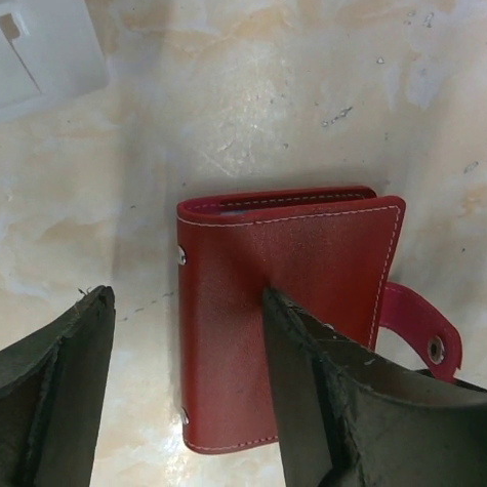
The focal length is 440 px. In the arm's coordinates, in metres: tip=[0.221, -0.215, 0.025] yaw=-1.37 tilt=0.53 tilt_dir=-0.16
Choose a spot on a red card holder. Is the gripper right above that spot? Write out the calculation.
Red card holder: at (301, 241)
Spot straight below the gripper: (186, 298)
Error right in the picture ~ 0.038 m
Error up in the picture ~ 0.020 m
Picture right, in the arm's axes = (cos(yaw), sin(yaw)) = (cos(-1.37), sin(-1.37)) = (0.199, -0.980)
Picture up, in the arm's axes = (-sin(yaw), cos(yaw)) = (0.980, 0.199)
Move = error right * picture right + error up * picture up = 0.038 * (0.199, -0.980) + 0.020 * (0.980, 0.199) = (0.027, -0.033) m
New position = tip + move = (0.221, -0.215) + (0.027, -0.033) = (0.248, -0.248) m
Distance to move = sqrt(0.027**2 + (-0.033)**2) = 0.043 m
Lined up (within 0.02 m)? 0.043 >= 0.02, so no
